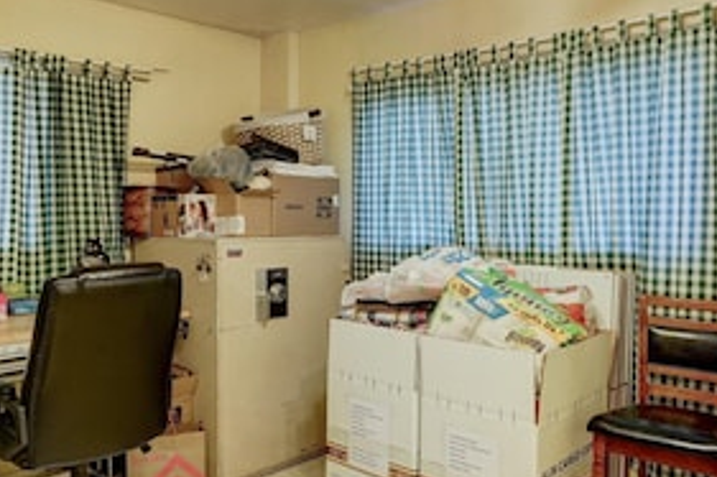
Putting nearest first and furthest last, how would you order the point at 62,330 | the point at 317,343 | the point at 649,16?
the point at 62,330 < the point at 649,16 < the point at 317,343

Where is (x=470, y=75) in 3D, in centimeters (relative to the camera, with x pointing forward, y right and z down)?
(318, 53, -79)

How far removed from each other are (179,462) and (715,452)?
202cm

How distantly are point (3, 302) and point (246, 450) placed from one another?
1.27m

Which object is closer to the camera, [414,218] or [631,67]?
[631,67]

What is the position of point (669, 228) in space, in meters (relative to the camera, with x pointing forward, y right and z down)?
(2.62, 1.21, -0.05)

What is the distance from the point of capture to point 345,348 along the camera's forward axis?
8.77 ft

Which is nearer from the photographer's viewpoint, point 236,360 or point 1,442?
point 1,442

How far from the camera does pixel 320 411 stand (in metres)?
3.51

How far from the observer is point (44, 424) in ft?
7.05

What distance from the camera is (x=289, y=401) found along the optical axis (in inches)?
131

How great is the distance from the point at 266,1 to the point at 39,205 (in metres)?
1.54

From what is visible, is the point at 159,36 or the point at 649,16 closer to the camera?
the point at 649,16

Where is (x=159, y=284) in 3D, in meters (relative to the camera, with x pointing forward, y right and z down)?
(2.29, -0.70, 0.15)

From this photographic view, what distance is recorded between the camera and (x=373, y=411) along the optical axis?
8.48ft

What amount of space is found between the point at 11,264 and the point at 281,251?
1249 millimetres

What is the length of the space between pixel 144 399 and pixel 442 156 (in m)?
1.81

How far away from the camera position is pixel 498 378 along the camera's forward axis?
2233 mm

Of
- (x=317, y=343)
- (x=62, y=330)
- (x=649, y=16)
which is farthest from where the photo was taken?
(x=317, y=343)

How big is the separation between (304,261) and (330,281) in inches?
8.7

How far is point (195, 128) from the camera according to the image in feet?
12.6

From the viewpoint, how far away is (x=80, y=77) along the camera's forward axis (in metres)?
3.25

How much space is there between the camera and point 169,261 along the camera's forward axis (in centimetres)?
327
